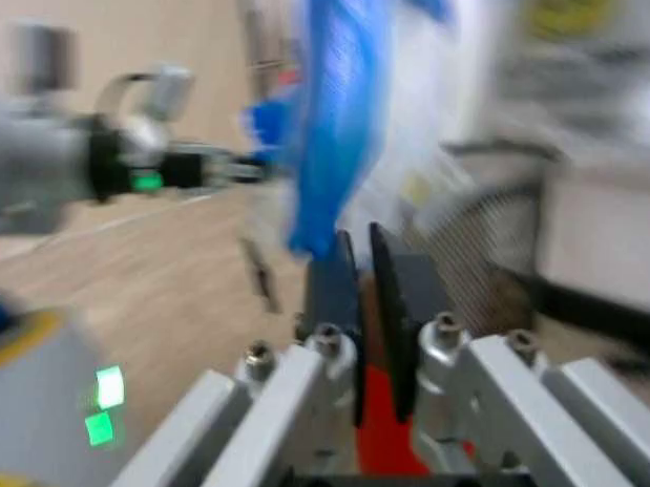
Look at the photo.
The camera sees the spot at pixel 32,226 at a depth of 32 centimetres.
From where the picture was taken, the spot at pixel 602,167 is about 46 centimetres away.
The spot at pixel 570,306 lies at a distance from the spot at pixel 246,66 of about 224 centimetres.
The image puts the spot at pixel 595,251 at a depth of 50 centimetres.
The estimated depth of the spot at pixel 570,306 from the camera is 54 centimetres.
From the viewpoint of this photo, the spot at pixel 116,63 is 198 centimetres away.
